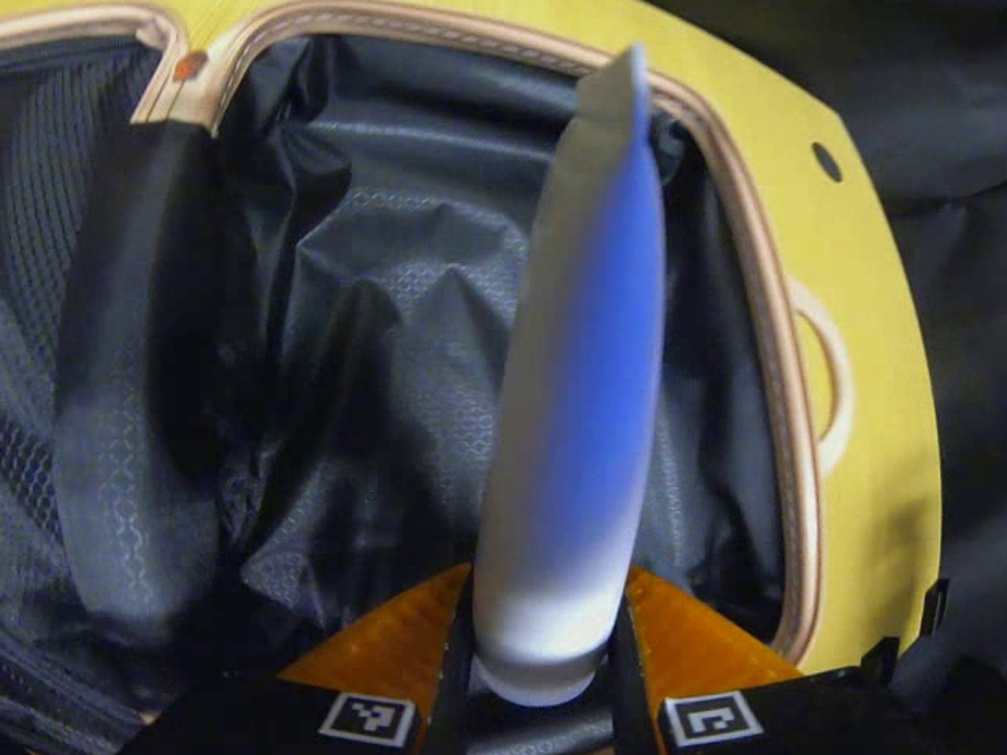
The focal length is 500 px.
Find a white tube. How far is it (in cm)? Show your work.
Location: (579, 387)
Opposite edges: (506, 364), (657, 387)
Size in the image = √((657 − 506)² + (387 − 364)²) = 153 px
Actual size ≈ 2.8 cm
Depth = focal length × actual size / size in the image = 500 × 2.8 / 153 = 9.2 cm
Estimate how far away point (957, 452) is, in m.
0.739
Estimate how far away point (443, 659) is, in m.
0.083
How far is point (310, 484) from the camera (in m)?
0.147
